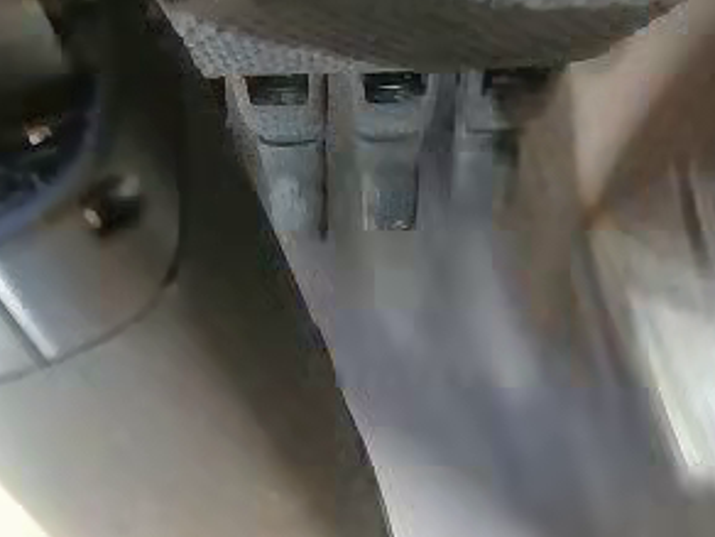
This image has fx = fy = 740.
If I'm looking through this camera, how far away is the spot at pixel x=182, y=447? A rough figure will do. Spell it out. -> six centimetres
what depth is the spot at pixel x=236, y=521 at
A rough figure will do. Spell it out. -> seven centimetres
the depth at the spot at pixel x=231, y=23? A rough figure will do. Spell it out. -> seven centimetres
